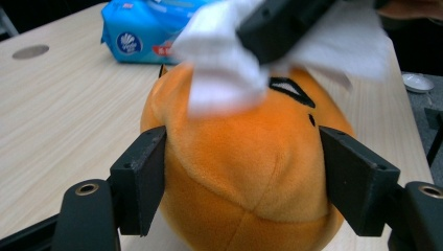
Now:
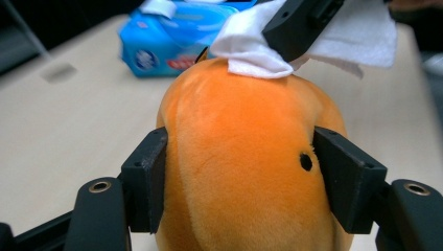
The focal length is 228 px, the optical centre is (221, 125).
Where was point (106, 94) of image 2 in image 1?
[82, 77]
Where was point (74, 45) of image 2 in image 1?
[50, 25]
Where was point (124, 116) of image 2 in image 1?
[101, 100]
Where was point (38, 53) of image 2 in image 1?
[8, 35]
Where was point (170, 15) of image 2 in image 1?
out of view
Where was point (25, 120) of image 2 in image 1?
out of view
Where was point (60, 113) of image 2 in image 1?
[27, 93]
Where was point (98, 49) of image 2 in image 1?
[78, 31]
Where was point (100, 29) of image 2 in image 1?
[81, 12]
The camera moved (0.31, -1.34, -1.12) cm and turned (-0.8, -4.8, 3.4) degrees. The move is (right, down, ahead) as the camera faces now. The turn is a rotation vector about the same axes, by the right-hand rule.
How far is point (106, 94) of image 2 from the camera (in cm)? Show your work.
Same point in image 1: (82, 77)
Lens distortion: small
Corrected for the turn = (82, 77) rotated by (0.8, 4.8, -3.4) degrees = (104, 83)
Shift in y = 83 - 94 = -11 px
Pixels from centre = 83 - 125 = -42 px
Depth = (focal length * move down - pixels from centre * move ahead) / shift = (228 * (-1.34) - (-42) * (-1.12)) / (-11) = (-305.52 - 47.04) / (-11) = -352.56 / (-11) = 32.1 cm
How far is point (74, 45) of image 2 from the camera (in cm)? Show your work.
Same point in image 1: (50, 25)
Lens distortion: small
Corrected for the turn = (50, 25) rotated by (0.8, 4.8, -3.4) degrees = (72, 36)
Shift in y = 36 - 45 = -9 px, too small to triangulate
Depth by eye ~ 46.5 cm
